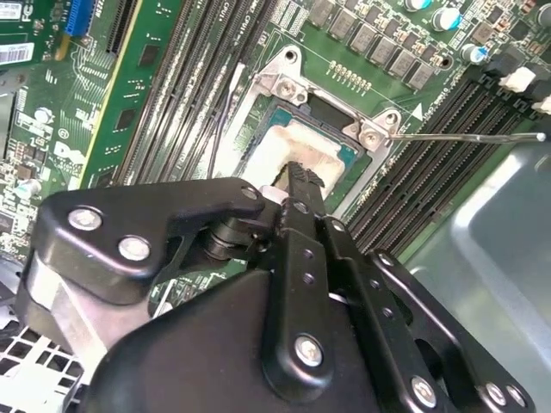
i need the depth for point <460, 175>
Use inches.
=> 6.8 inches
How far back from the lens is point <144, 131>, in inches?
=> 6.6 inches
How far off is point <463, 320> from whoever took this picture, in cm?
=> 15.4 centimetres
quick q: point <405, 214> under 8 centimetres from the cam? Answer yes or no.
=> No
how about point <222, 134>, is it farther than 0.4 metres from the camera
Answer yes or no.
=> No
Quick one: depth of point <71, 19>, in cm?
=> 13.7 centimetres
